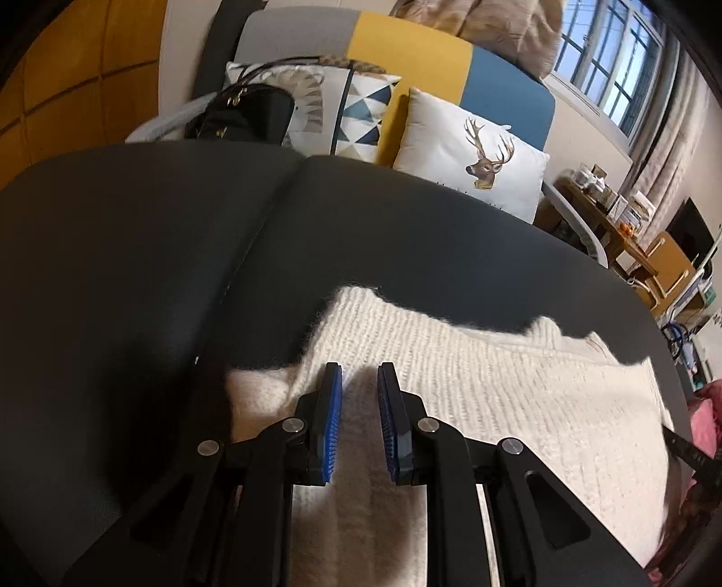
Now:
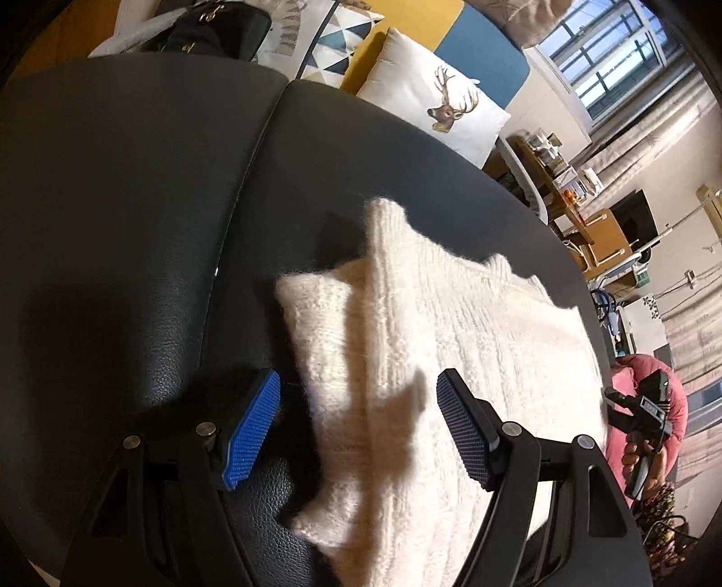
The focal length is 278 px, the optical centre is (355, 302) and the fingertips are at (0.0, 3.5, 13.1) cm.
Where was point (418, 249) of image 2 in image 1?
[399, 335]
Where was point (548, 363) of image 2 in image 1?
[605, 448]
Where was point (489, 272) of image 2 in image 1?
[529, 343]
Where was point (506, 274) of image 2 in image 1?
[553, 340]
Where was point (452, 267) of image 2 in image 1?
[462, 346]
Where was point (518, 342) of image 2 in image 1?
[556, 433]
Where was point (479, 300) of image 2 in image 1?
[501, 385]
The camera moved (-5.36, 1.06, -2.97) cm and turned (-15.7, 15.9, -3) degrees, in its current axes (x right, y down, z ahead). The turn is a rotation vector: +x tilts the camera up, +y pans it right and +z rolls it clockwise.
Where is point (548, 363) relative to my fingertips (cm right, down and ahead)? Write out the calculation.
Match in image 1: (605, 448)
Lens distortion: too large to triangulate
Estimated depth ≈ 20.8 cm
Right of the camera ≈ 17.9 cm
Down from the camera ≈ 5.7 cm
Offset = (right, down, depth) − fingertips = (17.9, 5.7, 20.8) − (0.0, 3.5, 13.1) = (17.9, 2.2, 7.7) cm
If I closed now, would that point be between the fingertips? no
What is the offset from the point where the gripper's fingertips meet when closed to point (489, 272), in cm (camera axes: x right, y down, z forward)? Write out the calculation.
Match in image 1: (529, 343)
Lens distortion: too large to triangulate
Estimated depth ≈ 24.1 cm
Right of the camera ≈ 12.7 cm
Down from the camera ≈ -2.8 cm
Offset = (right, down, depth) − fingertips = (12.7, -2.8, 24.1) − (0.0, 3.5, 13.1) = (12.7, -6.3, 11.0) cm
If I closed now, would that point be between the fingertips? no
